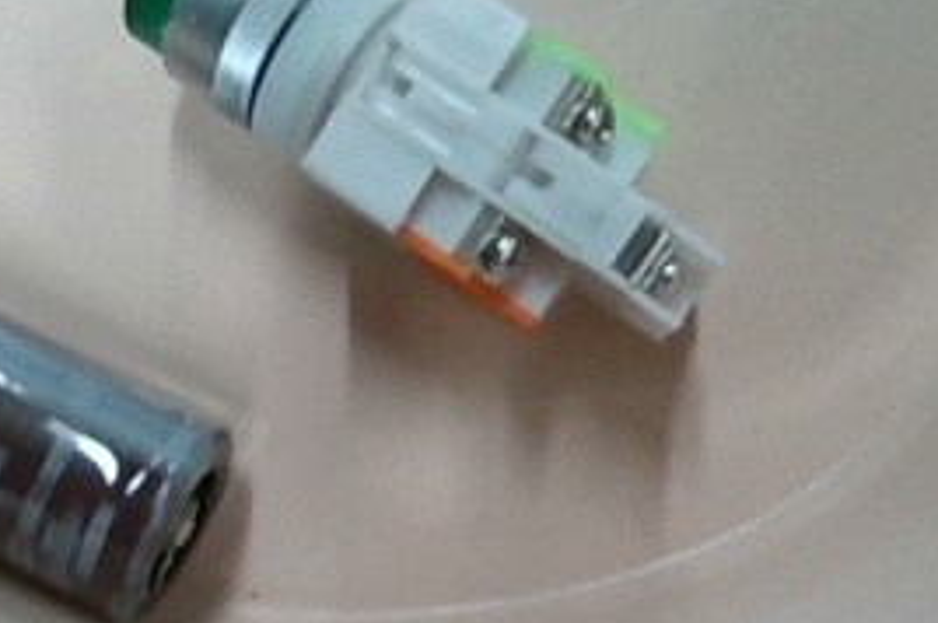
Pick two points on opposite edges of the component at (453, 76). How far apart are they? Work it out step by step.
Physical size ≈ 3.5 cm
Edge pixels: (358, 209), (505, 4)
Size in the image = sqrt((505 - 358)^2 + (209 - 4)^2) = 252 px
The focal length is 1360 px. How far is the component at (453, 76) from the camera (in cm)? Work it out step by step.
Distance = focal length * physical size / size in the image = 1360 * 3.5 / 252 = 18.9 cm
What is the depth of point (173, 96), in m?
0.208
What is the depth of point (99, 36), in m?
0.209
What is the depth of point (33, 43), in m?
0.211
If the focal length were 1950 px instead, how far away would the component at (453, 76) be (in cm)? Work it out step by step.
Distance = focal length * physical size / size in the image = 1950 * 3.5 / 252 = 27.1 cm
